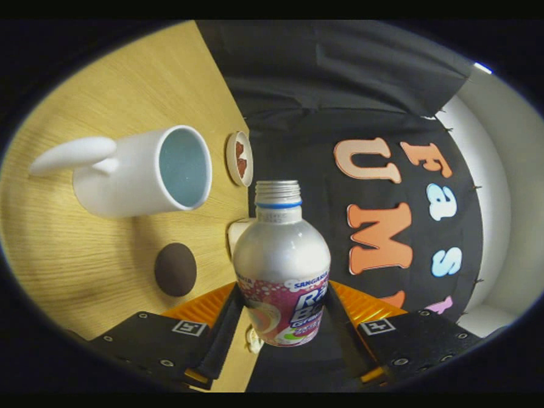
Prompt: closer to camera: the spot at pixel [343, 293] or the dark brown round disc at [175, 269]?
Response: the spot at pixel [343, 293]

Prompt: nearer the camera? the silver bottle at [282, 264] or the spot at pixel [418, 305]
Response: the silver bottle at [282, 264]

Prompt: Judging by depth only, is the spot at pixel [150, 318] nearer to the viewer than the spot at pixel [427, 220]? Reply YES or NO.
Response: YES

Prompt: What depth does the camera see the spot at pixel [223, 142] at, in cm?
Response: 50.2 cm

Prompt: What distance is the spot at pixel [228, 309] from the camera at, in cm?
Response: 9.9 cm

